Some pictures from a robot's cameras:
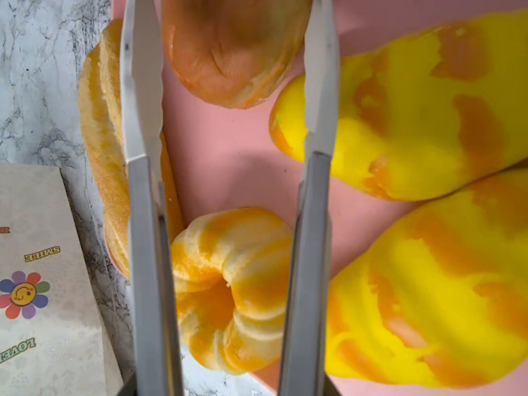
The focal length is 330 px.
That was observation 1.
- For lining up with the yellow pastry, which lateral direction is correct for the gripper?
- Right.
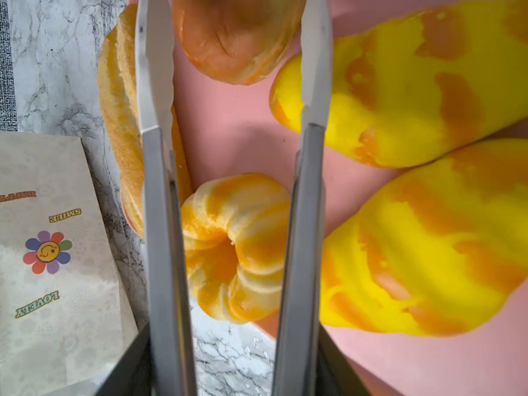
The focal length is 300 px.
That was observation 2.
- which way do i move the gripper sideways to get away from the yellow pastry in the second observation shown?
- Left.
